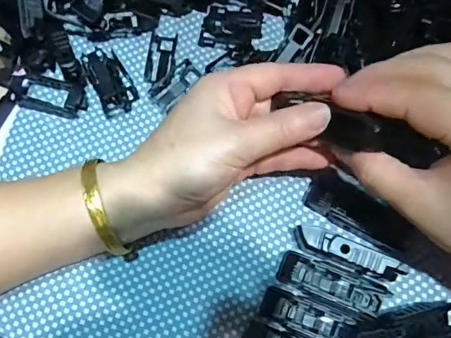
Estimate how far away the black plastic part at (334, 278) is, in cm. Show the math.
Edges: (280, 263), (381, 301)
True size ≈ 6.5 cm
Size in pixels = √((381 - 280)² + (301 - 263)²) = 108 px
Focal length ≈ 430 px
Depth = focal length × true size / size in pixels = 430 × 6.5 / 108 = 25.9 cm
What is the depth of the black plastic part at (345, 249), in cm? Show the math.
Edges: (294, 231), (407, 273)
True size ≈ 7.2 cm
Size in pixels = √((407 - 294)² + (273 - 231)²) = 121 px
Depth = focal length × true size / size in pixels = 430 × 7.2 / 121 = 25.6 cm
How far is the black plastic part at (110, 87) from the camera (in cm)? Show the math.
Edges: (95, 49), (127, 112)
True size ≈ 5.0 cm
Size in pixels = √((127 - 95)² + (112 - 49)²) = 71 px
Depth = focal length × true size / size in pixels = 430 × 5.0 / 71 = 30.3 cm
